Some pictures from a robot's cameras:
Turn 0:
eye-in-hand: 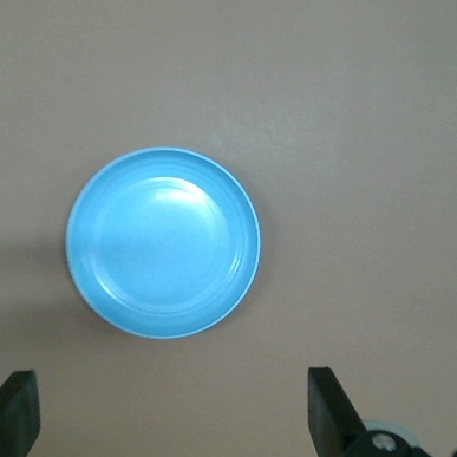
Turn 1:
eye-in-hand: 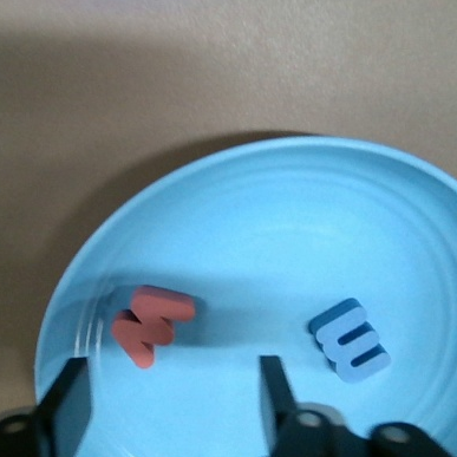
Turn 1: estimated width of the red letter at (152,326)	3 cm
